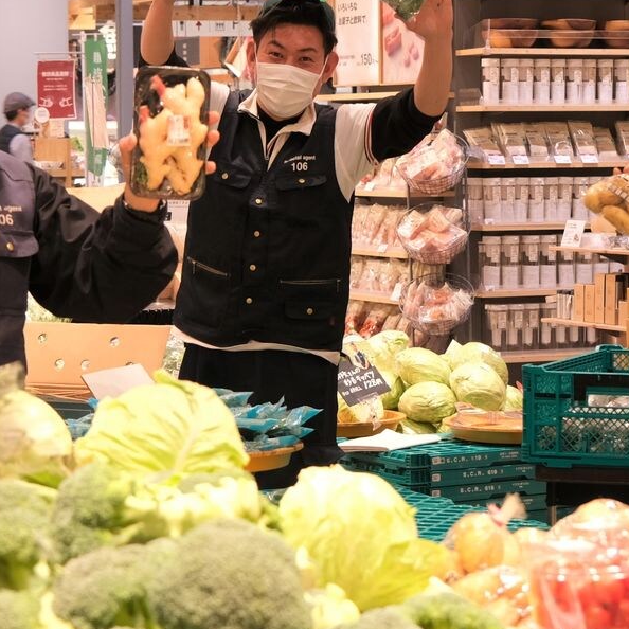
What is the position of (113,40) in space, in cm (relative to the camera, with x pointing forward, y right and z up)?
(1770, -215, 293)

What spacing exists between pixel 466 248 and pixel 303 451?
5281 millimetres

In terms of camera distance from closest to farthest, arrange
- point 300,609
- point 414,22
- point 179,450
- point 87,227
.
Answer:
1. point 300,609
2. point 179,450
3. point 87,227
4. point 414,22

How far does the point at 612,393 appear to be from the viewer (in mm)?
5098

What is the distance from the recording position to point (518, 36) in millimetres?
9220

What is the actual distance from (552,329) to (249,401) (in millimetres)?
5797

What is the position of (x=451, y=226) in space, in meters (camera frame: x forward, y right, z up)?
(9.08, 0.75, 0.48)

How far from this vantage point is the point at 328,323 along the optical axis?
423 centimetres

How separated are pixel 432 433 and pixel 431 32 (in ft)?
7.21

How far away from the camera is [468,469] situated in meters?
5.03

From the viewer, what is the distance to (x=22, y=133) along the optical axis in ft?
44.4

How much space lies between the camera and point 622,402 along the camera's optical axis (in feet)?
16.7

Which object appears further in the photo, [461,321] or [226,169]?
[461,321]

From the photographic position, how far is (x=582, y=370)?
509 centimetres

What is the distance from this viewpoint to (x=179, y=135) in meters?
2.63

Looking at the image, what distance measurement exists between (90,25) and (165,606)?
20.9 meters

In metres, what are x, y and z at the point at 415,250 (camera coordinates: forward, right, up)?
(9.07, 0.55, 0.35)

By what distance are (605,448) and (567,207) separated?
455 cm

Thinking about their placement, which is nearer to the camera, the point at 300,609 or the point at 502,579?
the point at 300,609

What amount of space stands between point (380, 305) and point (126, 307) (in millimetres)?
6471

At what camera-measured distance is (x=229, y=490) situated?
169 cm

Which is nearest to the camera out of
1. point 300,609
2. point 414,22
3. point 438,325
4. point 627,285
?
point 300,609

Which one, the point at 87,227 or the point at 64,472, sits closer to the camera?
the point at 64,472
